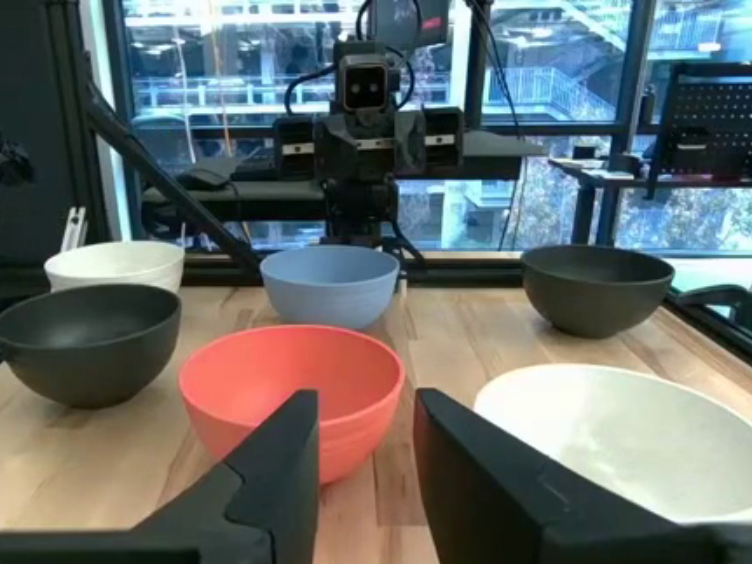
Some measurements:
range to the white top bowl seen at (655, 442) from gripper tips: 12.8 in.
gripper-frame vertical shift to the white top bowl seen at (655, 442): 5.7 in down.
